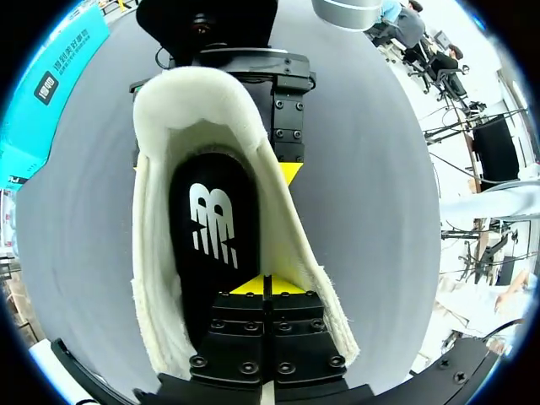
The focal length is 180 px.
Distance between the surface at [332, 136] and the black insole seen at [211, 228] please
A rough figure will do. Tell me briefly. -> Close to 0.16 meters.
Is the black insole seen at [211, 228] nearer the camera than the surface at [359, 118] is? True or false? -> True
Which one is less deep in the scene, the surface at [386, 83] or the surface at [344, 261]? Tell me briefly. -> Closer: the surface at [344, 261]
